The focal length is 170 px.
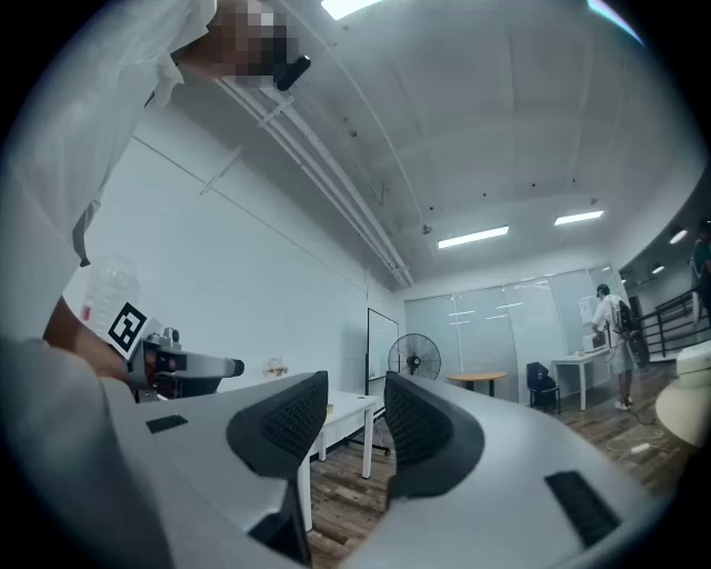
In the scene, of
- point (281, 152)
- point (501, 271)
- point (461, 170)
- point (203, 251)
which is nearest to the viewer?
point (203, 251)

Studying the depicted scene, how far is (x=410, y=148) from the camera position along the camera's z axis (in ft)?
6.82

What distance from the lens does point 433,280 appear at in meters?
4.10

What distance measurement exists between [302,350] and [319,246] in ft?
4.17

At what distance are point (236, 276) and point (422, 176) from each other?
10.362ft

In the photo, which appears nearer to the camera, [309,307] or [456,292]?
[309,307]

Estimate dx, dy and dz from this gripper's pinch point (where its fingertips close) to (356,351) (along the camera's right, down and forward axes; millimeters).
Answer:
(-26, 838, 2203)

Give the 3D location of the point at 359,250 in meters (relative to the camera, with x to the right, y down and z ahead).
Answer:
(0.019, -0.739, 3.142)

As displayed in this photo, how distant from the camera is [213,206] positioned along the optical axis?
962 mm

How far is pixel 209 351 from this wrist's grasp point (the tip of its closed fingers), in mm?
1217

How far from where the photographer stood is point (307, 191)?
2.04 meters

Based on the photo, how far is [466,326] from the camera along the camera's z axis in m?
3.30

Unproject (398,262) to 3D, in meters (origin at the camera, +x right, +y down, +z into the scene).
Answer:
(0.773, -0.514, 3.176)

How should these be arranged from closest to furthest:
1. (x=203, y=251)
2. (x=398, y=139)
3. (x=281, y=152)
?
1. (x=203, y=251)
2. (x=281, y=152)
3. (x=398, y=139)

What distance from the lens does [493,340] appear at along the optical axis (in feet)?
9.43

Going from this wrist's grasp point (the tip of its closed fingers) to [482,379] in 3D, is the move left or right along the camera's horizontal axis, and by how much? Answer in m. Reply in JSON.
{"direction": "right", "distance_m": 1.833}

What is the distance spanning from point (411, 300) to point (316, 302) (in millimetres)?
3028

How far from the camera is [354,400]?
125.3cm

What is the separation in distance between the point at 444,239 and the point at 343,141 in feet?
7.45

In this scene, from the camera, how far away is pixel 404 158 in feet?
7.45

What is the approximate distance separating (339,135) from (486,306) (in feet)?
13.88

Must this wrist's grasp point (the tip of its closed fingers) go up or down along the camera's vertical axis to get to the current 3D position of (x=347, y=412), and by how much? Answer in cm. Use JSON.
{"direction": "down", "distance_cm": 75.2}

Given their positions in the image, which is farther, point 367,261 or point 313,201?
point 367,261

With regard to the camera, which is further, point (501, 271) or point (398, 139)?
point (501, 271)

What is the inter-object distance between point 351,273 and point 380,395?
7.302 ft

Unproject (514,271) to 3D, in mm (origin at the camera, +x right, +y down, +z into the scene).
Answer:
(3678, -417, 3087)

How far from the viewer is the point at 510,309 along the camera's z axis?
2901mm
